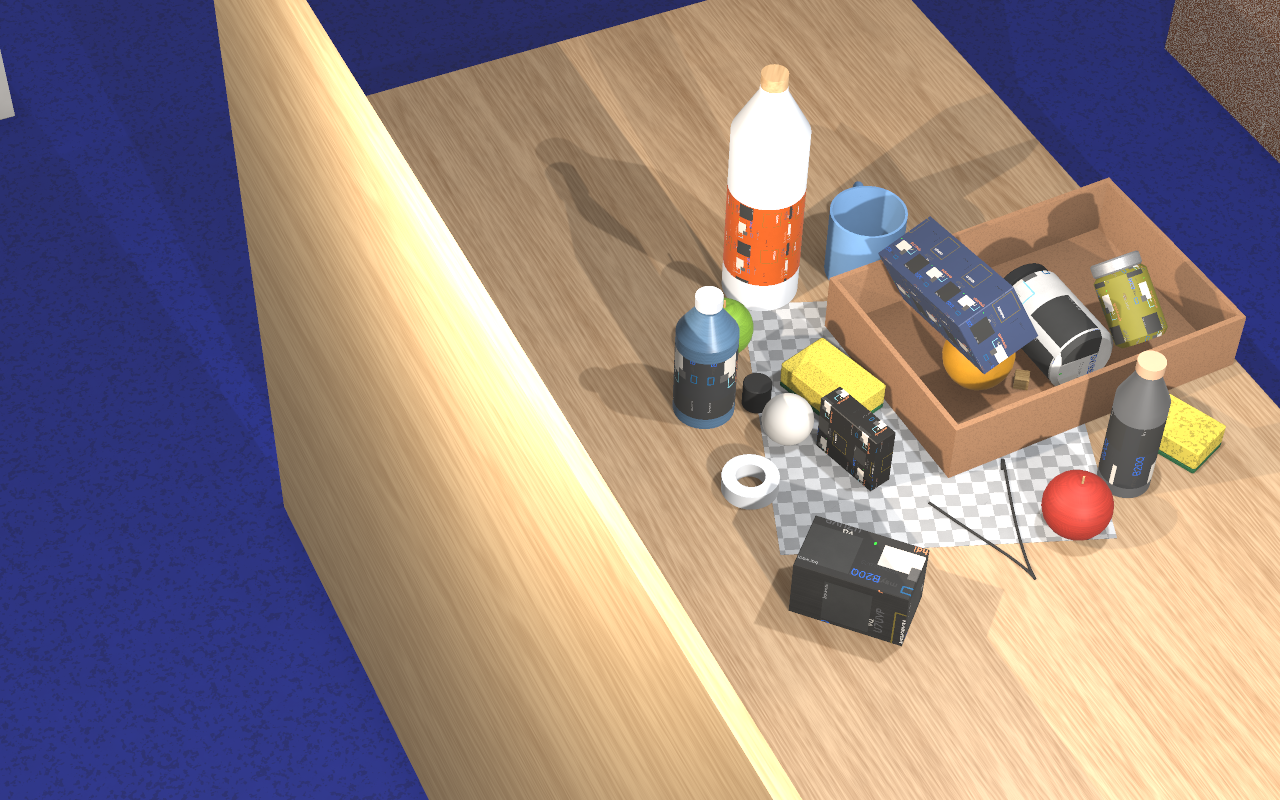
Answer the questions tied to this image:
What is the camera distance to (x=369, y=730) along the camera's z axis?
10.463ft

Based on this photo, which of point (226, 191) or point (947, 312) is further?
point (226, 191)

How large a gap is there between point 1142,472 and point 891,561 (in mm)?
322

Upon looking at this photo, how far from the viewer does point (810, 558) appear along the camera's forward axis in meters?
2.383

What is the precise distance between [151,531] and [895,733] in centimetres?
145.4

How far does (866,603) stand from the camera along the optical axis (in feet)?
7.798

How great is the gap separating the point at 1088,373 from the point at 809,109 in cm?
55.7

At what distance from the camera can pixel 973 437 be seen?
2.530 meters

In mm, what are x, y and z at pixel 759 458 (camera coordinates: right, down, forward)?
(128, 63, 2550)

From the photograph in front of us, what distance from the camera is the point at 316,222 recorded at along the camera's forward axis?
2656mm

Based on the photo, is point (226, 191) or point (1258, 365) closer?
point (1258, 365)

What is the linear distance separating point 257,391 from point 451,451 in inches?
50.22

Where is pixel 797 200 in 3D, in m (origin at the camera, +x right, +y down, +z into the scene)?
(0.174, -0.220, 2.628)

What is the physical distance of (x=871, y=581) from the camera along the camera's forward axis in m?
2.364

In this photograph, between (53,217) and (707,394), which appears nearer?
(707,394)

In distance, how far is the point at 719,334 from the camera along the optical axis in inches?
99.07

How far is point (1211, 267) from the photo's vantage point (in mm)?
3841
